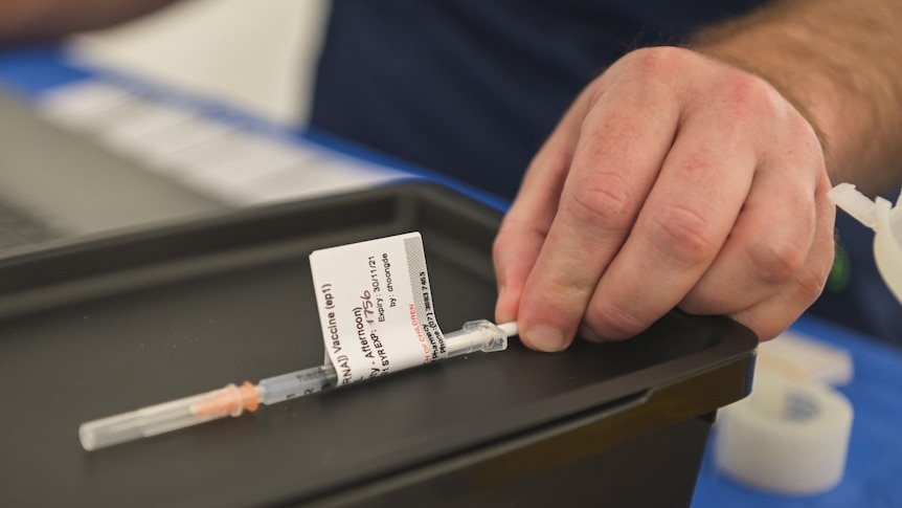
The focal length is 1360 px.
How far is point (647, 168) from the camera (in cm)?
43.6
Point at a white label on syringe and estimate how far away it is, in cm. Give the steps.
Position in the image: (376, 307)
Edges: (363, 242), (388, 372)
Apparent span = √((388 - 363)² + (372 - 242)²) = 132 px
True span ≈ 4.0 cm
Depth = focal length · true span / apparent span = 1360 · 4.0 / 132 = 41.2 cm
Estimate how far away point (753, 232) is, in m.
0.427
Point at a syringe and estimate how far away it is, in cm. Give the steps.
Position in the image: (261, 392)
Edges: (79, 436), (515, 329)
Apparent span = √((515 - 79)² + (436 - 329)²) = 449 px
True span ≈ 13.3 cm
Depth = focal length · true span / apparent span = 1360 · 13.3 / 449 = 40.3 cm
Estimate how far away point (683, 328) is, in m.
0.454
